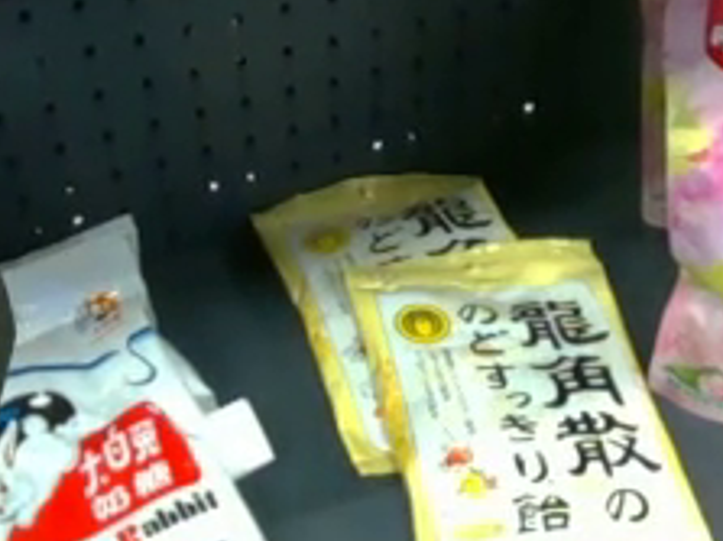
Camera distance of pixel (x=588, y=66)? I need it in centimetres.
roughly 63.6 centimetres
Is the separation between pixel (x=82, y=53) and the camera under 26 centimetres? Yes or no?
no
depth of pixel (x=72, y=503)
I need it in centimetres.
roughly 43.0 centimetres
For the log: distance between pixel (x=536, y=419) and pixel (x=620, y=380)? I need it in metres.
roughly 0.051 metres
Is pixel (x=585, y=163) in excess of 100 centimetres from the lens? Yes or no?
no
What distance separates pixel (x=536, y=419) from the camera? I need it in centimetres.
roughly 48.0 centimetres
